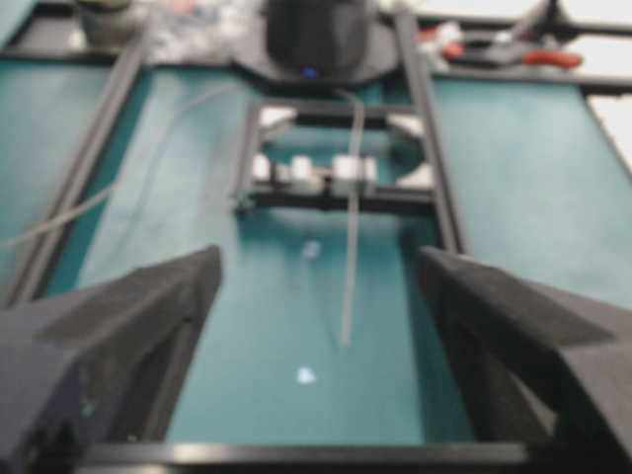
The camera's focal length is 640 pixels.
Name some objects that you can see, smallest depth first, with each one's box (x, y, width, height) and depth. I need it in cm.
1. small white object: [296, 367, 21, 18], 42.4 cm
2. small white object: [290, 155, 23, 27], 50.5 cm
3. black metal frame: [232, 99, 202, 116], 51.3 cm
4. small white object: [253, 153, 19, 29], 52.5 cm
5. small white object: [396, 163, 38, 27], 53.1 cm
6. white cable: [337, 90, 28, 257], 56.2 cm
7. small white object: [386, 114, 38, 24], 59.7 cm
8. black cylindrical device: [267, 0, 103, 78], 68.4 cm
9. clear plastic bag: [149, 0, 114, 63], 77.1 cm
10. red handled pliers: [441, 32, 142, 37], 79.0 cm

